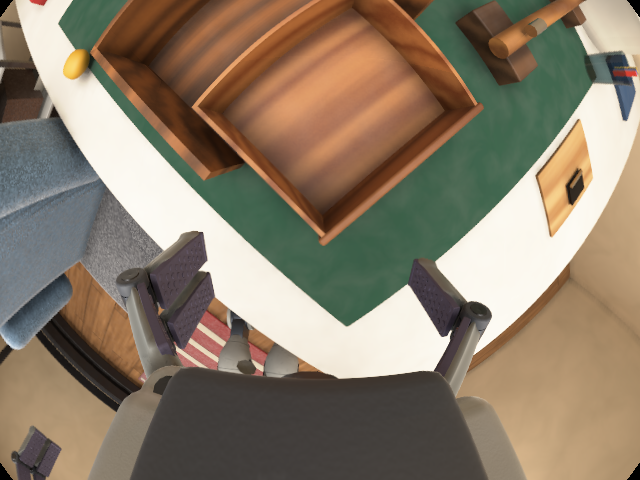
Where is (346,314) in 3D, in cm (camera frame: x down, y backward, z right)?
(10.3, -31.3, 3.7)

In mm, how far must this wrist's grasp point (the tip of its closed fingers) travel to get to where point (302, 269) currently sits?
154

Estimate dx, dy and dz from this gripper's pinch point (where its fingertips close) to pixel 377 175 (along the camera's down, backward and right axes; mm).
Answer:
(-77, -78, 59)

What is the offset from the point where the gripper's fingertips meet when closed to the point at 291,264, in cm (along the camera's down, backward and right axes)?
(1.2, -14.9, -2.9)

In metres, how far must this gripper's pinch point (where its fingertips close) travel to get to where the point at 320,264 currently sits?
0.150

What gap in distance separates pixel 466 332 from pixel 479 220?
25.6 centimetres

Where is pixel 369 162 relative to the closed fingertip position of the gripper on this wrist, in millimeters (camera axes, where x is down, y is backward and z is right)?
(-96, -96, 56)

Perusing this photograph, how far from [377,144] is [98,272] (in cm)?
85.3

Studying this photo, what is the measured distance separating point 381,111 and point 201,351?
172.1 cm

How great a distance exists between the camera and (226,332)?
4.256 feet

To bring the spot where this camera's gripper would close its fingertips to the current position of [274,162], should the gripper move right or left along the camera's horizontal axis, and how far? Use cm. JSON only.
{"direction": "left", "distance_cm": 4.0}

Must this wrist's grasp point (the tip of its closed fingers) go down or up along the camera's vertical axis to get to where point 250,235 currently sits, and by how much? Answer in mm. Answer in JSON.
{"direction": "up", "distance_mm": 22}

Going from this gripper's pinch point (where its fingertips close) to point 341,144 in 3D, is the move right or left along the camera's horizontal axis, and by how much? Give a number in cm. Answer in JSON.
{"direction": "right", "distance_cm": 2.7}

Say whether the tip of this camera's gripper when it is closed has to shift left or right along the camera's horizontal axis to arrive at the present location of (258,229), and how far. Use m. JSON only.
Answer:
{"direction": "left", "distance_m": 0.065}

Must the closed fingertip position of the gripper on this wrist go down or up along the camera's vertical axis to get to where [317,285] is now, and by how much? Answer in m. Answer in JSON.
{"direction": "down", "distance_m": 0.040}

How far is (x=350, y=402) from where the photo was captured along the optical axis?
0.059 ft

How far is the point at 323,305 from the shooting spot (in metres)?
0.305

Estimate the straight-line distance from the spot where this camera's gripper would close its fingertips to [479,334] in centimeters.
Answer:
9.4

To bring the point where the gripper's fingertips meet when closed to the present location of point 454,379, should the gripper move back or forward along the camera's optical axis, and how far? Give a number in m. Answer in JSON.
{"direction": "back", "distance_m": 0.075}

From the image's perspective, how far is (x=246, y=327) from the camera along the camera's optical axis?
29.33 inches
